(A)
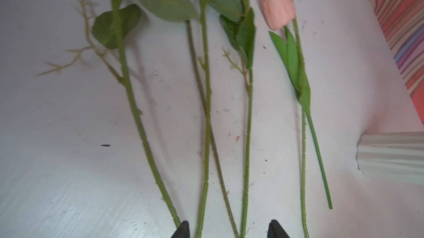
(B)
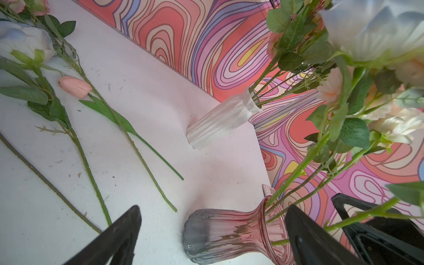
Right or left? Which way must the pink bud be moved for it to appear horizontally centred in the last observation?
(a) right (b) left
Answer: (a)
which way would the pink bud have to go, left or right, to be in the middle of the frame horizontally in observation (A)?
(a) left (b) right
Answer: (a)
